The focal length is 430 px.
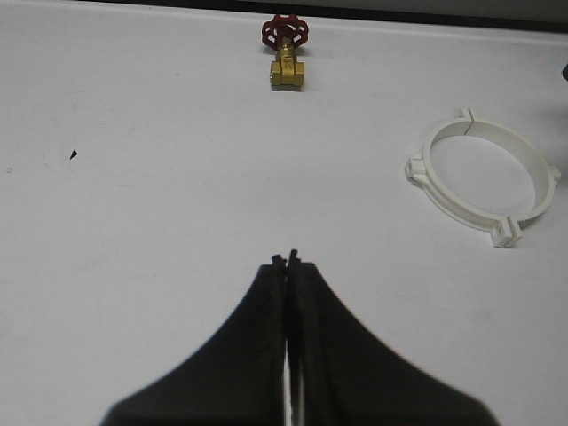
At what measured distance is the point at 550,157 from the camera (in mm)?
455

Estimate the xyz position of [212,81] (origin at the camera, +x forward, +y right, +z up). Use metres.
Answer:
(0.465, -0.077, 0.120)

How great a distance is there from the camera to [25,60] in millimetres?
452

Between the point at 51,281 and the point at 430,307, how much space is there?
292mm

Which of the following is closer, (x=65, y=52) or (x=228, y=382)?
(x=228, y=382)

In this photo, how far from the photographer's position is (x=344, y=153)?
42.8 cm

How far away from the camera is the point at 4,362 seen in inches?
11.56

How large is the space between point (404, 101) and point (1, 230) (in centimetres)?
40.0

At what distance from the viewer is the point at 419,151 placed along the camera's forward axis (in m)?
0.440

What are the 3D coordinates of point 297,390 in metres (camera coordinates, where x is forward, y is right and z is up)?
(0.096, 0.003, -0.043)

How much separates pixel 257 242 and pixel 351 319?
0.276 m

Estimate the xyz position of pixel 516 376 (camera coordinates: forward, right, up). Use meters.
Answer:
(0.324, 0.171, -0.136)

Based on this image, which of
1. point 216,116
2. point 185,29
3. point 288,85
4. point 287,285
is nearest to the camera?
point 287,285

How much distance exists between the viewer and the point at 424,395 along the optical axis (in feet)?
0.207

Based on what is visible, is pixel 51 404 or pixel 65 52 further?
pixel 65 52

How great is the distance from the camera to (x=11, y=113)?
16.18 inches

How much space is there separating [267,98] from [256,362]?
1.337ft

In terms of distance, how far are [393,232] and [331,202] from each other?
0.198 feet

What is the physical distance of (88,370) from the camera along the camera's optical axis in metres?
0.297

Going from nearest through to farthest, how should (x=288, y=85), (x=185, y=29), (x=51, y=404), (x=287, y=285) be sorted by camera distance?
(x=287, y=285)
(x=51, y=404)
(x=288, y=85)
(x=185, y=29)

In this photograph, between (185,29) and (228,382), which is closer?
(228,382)

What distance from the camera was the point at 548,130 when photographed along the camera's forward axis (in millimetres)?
477

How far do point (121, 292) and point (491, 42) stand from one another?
0.520 metres
